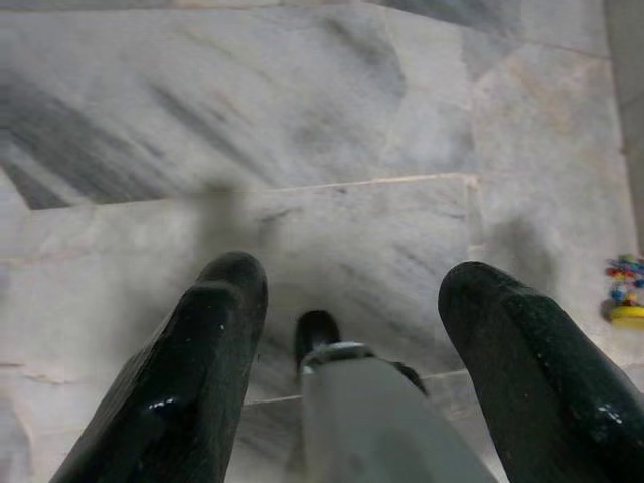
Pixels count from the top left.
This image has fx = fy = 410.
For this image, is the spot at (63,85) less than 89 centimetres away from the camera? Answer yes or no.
yes
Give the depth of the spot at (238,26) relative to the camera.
Its depth is about 67.5 centimetres.
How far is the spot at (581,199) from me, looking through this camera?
Depth: 70.8 centimetres.
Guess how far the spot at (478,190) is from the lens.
68.9 centimetres or so.
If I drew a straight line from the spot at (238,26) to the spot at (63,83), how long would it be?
Straight line: 28.8 centimetres.
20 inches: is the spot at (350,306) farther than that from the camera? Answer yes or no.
yes
